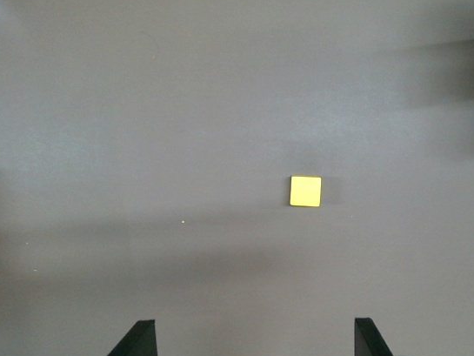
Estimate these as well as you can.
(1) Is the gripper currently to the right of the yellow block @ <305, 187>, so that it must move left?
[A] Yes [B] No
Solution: B
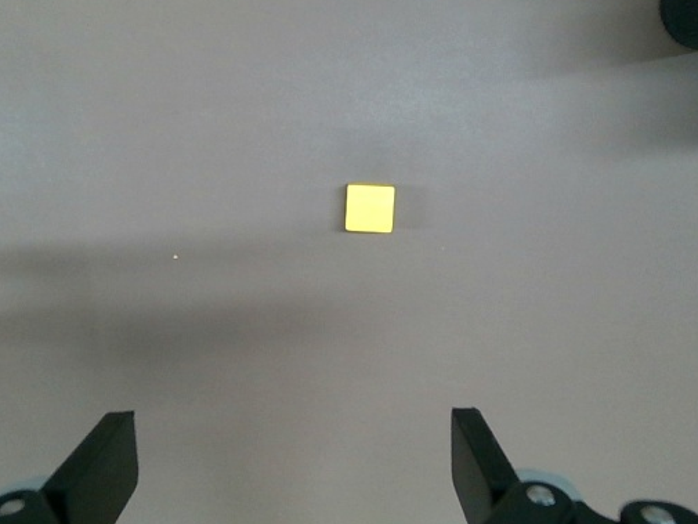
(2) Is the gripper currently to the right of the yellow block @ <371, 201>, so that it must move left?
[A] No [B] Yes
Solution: A
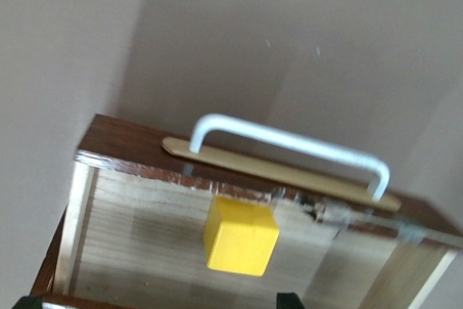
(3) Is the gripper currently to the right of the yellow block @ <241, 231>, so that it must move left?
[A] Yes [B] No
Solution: B
